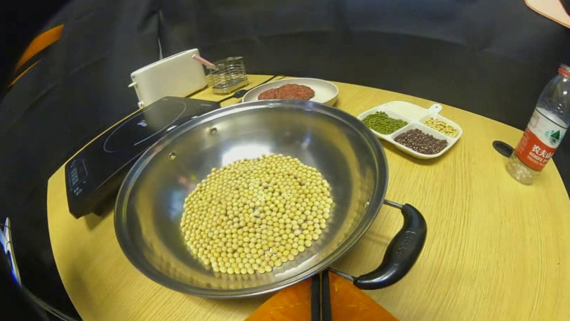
Looking at the cooktop located at (130, 143) and the pot located at (250, 195), the one further back is the cooktop.
The z-distance from the camera to the point at (272, 107) is 11 in.
Of the plate located at (326, 92) and the point at (375, 133), the more distant from the viewpoint is the plate located at (326, 92).
Out of the point at (374, 24) and the point at (167, 212), closest to the camera is the point at (167, 212).
The estimated distance from the pot located at (250, 195) to the plate located at (326, 92) is 15 in.
The range from the camera to the counter located at (502, 258) is 5 in.
Comparing the point at (156, 105) and the point at (271, 244), the smaller distance from the camera belongs to the point at (271, 244).
